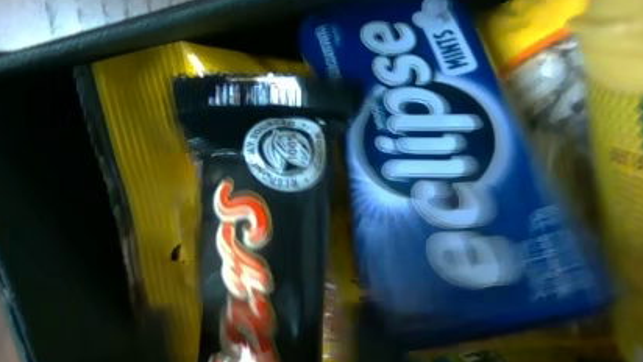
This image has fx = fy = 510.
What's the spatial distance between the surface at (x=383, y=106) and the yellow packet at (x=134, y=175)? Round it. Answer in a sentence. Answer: The 3D distance between the surface at (x=383, y=106) and the yellow packet at (x=134, y=175) comes to 2 inches.
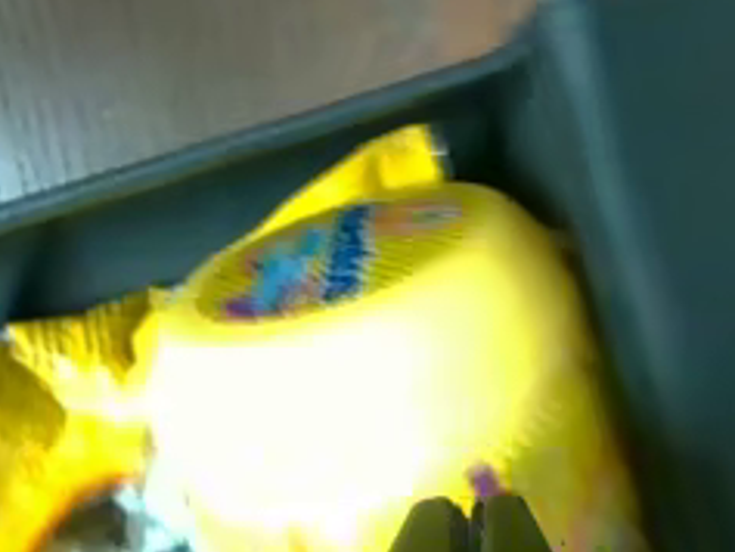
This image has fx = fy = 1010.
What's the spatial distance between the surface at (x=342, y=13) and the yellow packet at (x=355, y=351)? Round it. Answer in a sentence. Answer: The 3D distance between the surface at (x=342, y=13) and the yellow packet at (x=355, y=351) comes to 4 inches.
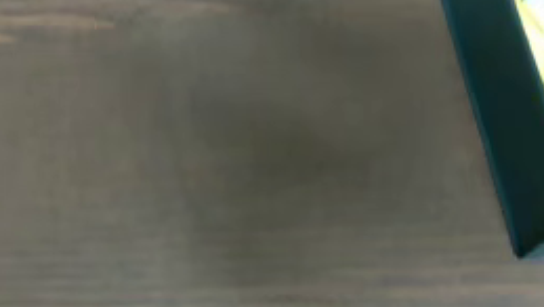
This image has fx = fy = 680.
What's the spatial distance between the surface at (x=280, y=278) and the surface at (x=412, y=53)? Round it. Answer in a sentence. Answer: The 3D distance between the surface at (x=280, y=278) and the surface at (x=412, y=53) comes to 6 inches.
